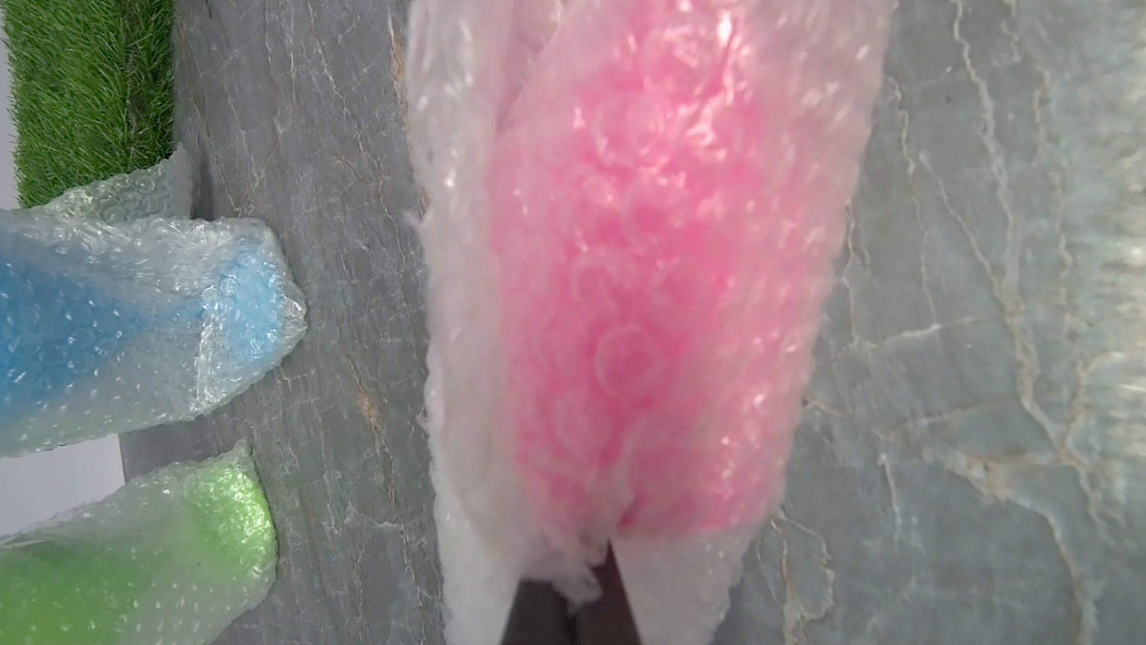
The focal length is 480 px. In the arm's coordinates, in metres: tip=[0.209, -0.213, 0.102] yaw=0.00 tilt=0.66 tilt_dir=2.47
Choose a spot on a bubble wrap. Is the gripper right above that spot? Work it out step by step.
Bubble wrap: pixel (69, 614)
Going straight down, the gripper lands at: (690, 405)
Error right in the image ≈ -0.254 m
Error up in the image ≈ -0.105 m
Image right, in the arm's axes = (cos(yaw), sin(yaw)) = (cos(0.00), sin(0.00)) = (1.000, 0.000)
Image up, in the arm's axes = (-sin(yaw), cos(yaw)) = (0.000, 1.000)
Move = error right × image right + error up × image up = -0.254 × (1.000, 0.000) + (-0.105) × (0.000, 1.000) = (-0.254, -0.105) m
Target = tip + move = (0.209, -0.213) + (-0.254, -0.105) = (-0.045, -0.318) m
Distance to move = √((-0.254)² + (-0.105)²) = 0.275 m
Lined up (within 0.02 m)? 0.275 ≥ 0.02, so no
